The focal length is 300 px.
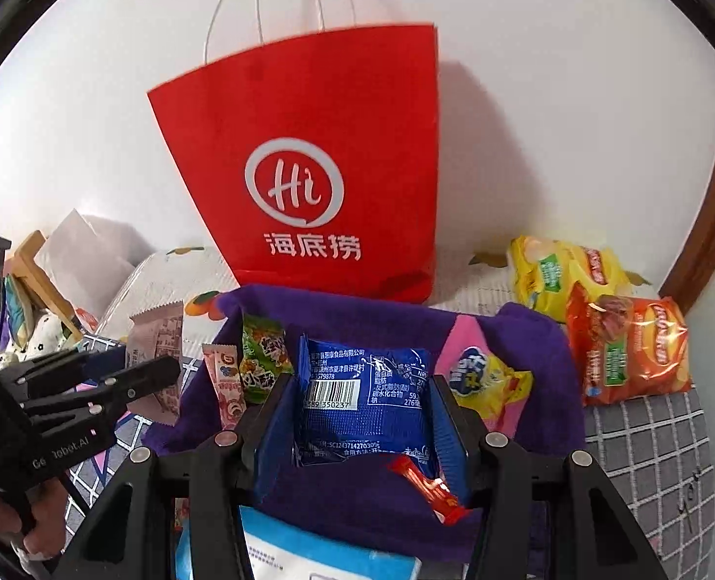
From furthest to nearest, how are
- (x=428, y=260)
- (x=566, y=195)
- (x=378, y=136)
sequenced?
(x=566, y=195)
(x=428, y=260)
(x=378, y=136)

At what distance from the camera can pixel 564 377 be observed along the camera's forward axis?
20.6cm

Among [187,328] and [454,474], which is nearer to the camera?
[454,474]

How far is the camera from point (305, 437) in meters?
0.097

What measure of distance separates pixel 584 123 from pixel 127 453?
631 mm

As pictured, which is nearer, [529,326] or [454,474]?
[454,474]

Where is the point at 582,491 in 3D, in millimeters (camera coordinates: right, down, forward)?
(54, 47, 44)

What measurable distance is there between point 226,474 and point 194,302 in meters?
0.367

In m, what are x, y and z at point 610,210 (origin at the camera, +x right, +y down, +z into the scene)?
(0.341, -0.114, 0.290)

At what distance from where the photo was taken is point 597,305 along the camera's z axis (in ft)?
0.718

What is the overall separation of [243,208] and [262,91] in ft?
0.372

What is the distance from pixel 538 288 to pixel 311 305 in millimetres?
236

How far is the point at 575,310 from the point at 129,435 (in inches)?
19.54

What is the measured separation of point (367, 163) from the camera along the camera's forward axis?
0.202 meters

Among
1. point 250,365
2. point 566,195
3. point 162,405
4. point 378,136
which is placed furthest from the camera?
point 566,195

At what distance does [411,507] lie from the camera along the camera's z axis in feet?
0.605

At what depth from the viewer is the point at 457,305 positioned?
325mm

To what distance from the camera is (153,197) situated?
0.400m

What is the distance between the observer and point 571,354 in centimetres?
21.7

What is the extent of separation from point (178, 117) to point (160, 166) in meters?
0.233

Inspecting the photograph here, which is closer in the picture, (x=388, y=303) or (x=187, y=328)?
(x=388, y=303)

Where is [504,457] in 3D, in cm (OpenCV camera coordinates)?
(3.8, 4.3, 6.2)

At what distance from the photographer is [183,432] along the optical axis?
0.211 m
